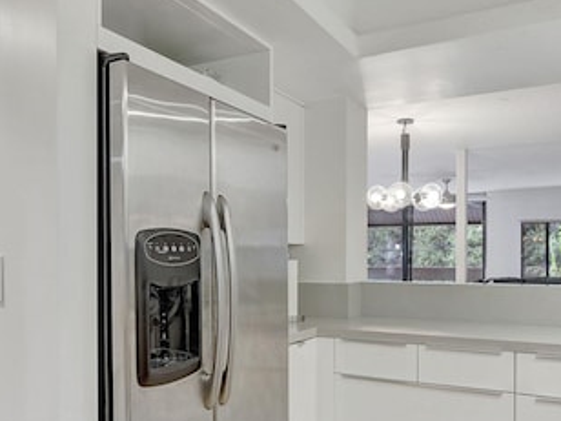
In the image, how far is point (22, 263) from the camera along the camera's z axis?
4.81 feet

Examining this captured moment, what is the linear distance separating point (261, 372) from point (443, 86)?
5.78ft

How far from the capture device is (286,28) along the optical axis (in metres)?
2.31

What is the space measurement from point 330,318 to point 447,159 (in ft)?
13.0

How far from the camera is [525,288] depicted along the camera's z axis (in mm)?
2874

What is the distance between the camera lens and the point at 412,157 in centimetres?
635

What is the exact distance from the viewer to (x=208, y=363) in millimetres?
1716

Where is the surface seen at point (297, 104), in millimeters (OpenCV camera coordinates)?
(91, -552, 3221)

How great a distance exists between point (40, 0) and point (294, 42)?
45.9 inches

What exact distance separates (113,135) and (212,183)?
0.38m

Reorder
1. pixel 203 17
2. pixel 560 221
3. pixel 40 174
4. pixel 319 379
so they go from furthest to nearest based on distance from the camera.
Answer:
1. pixel 560 221
2. pixel 319 379
3. pixel 203 17
4. pixel 40 174

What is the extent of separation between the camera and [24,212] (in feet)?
4.83

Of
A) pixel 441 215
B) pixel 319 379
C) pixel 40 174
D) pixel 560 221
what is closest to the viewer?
pixel 40 174

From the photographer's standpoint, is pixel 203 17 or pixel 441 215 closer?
pixel 203 17

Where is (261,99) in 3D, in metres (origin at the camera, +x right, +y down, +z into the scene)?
(-0.08, -0.43, 2.41)

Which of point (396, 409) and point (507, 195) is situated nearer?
point (396, 409)

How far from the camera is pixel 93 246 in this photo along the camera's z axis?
4.93 feet

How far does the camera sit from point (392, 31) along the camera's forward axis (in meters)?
2.52

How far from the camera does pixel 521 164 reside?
269 inches

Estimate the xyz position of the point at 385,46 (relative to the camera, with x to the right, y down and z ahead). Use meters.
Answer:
(0.43, -0.67, 2.53)

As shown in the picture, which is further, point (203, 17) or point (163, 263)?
point (203, 17)

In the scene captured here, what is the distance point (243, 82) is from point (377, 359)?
50.6 inches

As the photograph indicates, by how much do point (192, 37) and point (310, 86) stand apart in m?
0.86
